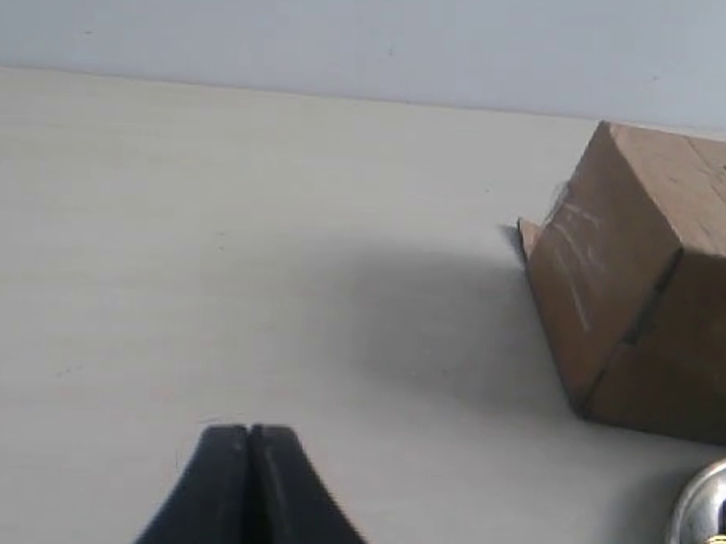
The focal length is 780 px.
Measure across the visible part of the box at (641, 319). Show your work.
True size ~ 16.2 cm
Edges: (641, 128), (641, 429)
Apparent size = 429 - 128 = 301 px
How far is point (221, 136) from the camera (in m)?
0.602
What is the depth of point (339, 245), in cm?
49.9
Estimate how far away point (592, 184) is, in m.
0.433
